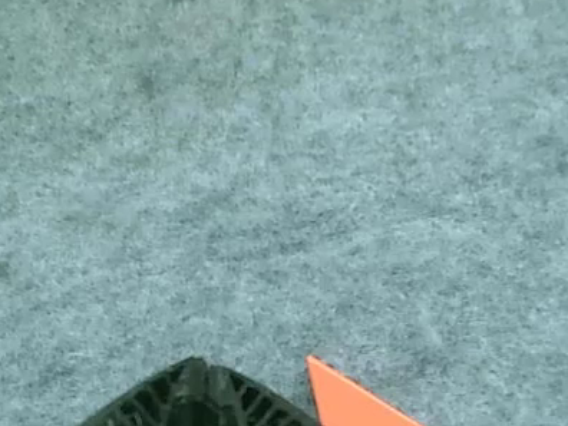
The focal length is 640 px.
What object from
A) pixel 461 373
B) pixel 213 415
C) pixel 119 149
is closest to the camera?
pixel 213 415

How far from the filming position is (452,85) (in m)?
0.197

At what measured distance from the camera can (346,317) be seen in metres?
0.175

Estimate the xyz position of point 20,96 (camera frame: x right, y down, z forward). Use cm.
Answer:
(-8.1, -3.6, 19.9)

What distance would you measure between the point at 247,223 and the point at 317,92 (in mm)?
46

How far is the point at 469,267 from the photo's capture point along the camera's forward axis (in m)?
0.179

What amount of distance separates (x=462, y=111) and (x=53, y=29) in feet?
0.421

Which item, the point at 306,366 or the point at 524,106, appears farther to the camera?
the point at 524,106

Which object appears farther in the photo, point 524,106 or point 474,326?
point 524,106

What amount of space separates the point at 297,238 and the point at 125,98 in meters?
0.069

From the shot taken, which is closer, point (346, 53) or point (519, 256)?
point (519, 256)

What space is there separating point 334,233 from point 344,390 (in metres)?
0.045

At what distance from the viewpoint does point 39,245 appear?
0.183m

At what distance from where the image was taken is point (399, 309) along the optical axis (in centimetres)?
17.5

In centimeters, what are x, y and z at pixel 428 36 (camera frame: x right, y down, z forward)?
(4.3, -5.3, 20.2)

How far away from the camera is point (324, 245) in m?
0.181

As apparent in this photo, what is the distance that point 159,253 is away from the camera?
0.595 ft

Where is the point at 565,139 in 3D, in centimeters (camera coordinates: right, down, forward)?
(8.0, -2.0, 19.0)

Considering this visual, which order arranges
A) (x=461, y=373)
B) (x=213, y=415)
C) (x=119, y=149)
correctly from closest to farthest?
1. (x=213, y=415)
2. (x=461, y=373)
3. (x=119, y=149)

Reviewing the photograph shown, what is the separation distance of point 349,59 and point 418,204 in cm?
5.0

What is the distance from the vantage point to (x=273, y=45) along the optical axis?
7.98 inches

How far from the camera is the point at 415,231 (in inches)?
7.18

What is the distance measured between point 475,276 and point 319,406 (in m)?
0.056
